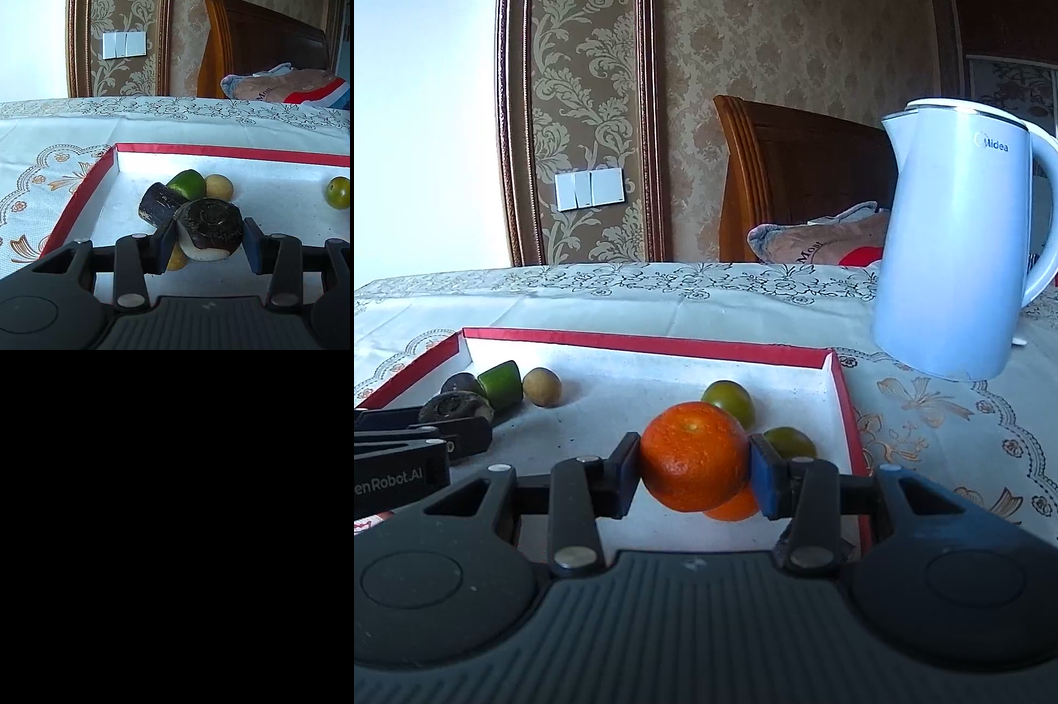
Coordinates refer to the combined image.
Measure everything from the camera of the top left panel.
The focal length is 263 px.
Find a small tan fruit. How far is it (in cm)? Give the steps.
Position in the image: (219, 187)
Endpoints: (205, 184), (233, 190)
Size in the image = sqrt((233 - 205)^2 + (190 - 184)^2) = 29 px
Physical size: about 2.7 cm
Depth = focal length * physical size / size in the image = 263 * 2.7 / 29 = 24.5 cm
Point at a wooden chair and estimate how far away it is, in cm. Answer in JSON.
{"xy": [257, 43], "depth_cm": 130.2}
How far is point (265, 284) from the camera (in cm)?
17.1
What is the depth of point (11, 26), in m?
0.543
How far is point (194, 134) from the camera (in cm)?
39.1
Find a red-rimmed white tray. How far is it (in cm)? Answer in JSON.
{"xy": [239, 152], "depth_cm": 28.3}
